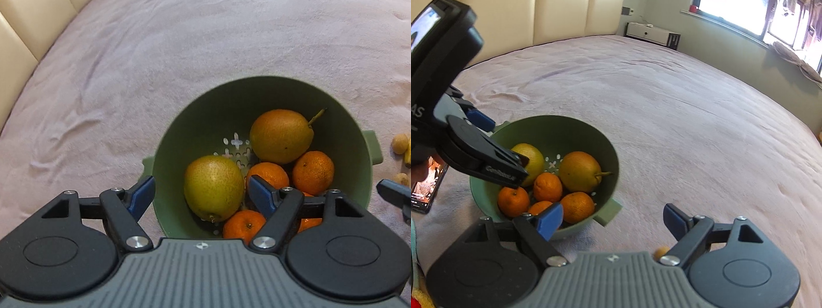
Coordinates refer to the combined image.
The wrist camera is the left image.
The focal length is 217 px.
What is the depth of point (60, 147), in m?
0.370
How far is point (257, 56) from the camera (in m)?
0.347
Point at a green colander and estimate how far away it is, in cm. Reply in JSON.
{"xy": [354, 134], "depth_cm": 16.1}
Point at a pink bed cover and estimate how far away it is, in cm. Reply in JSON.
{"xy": [200, 30], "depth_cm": 44.5}
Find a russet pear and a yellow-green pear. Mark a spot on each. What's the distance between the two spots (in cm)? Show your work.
Russet pear: pixel (282, 136), depth ≈ 19.9 cm
Yellow-green pear: pixel (214, 187), depth ≈ 18.8 cm
Difference across the image ≈ 8.0 cm
Depth difference = 19.9 - 18.8 = 1.1 cm
Total distance = sqrt(difference across the image^2 + depth difference^2) = sqrt(8.0^2 + 1.1^2) = 8.1 cm
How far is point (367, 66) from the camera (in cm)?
26.6
